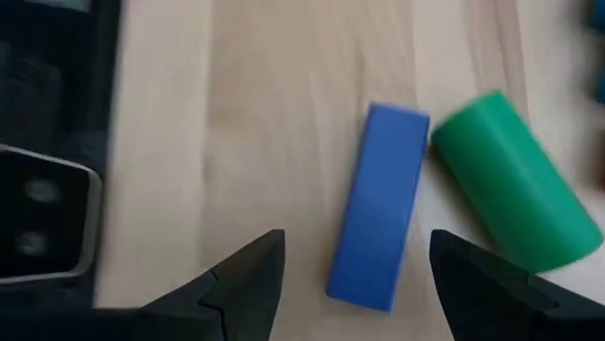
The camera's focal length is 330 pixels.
Would moving the dark blue bar at (380,207) leftward in the camera view bring it horizontally closer to the green cylinder at (517,183)?
(A) yes
(B) no
Answer: B
Looking through the camera, which side of the dark blue bar at (380,207) does the green cylinder at (517,183) not sit on, left or right?
(A) right
(B) left
Answer: B
